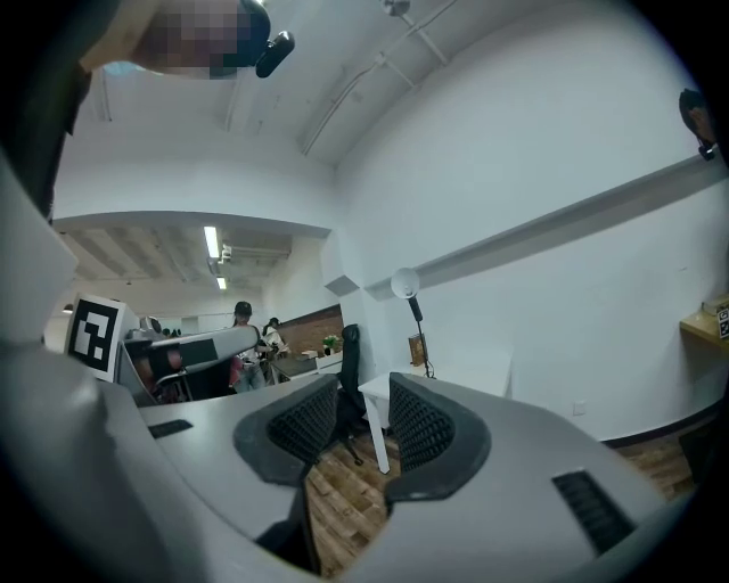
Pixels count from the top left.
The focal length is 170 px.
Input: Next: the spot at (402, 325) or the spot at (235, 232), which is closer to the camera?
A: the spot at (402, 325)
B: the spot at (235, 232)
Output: A: the spot at (402, 325)
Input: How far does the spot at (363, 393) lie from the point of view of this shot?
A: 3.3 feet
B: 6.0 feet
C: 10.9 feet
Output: A: 3.3 feet
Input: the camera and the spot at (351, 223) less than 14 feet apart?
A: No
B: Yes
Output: B: Yes
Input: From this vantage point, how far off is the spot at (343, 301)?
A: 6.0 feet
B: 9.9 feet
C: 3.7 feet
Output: A: 6.0 feet
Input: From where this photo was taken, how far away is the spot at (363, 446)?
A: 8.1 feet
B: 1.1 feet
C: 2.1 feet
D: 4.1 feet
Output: D: 4.1 feet
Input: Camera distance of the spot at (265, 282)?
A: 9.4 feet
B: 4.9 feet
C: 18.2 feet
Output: C: 18.2 feet
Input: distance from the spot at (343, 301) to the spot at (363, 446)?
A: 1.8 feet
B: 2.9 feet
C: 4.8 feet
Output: C: 4.8 feet
